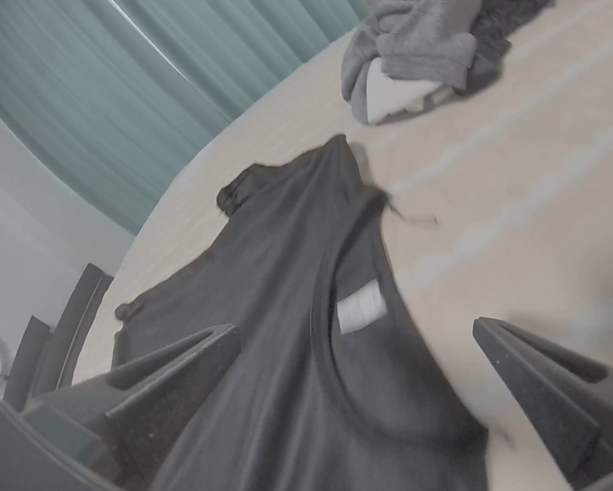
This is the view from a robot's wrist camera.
distance from camera to the surface at x=276, y=122:
577 mm.
camera depth of the surface at x=429, y=47:
163 mm.
sensor-to-surface at x=483, y=38 distance:
175 mm.
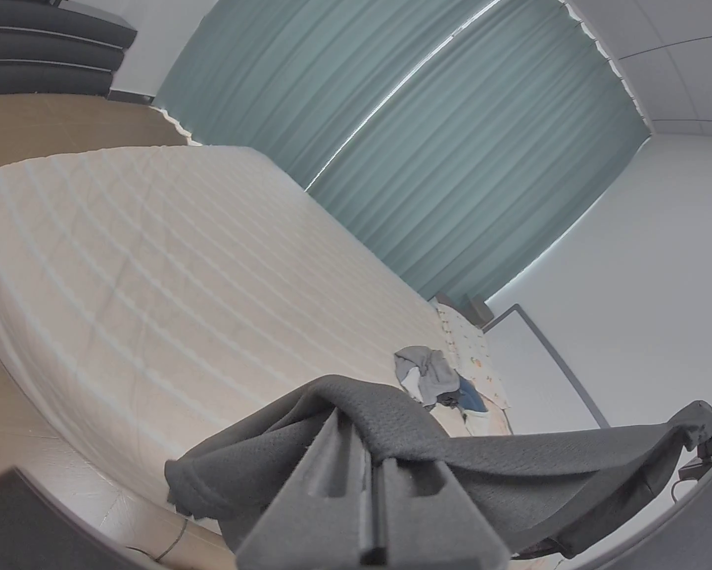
distance from camera to the surface at x=483, y=267:
1922 mm.
camera depth of the surface at x=509, y=185:
1605 mm.
sensor-to-surface at x=221, y=389 distance:
415 mm.
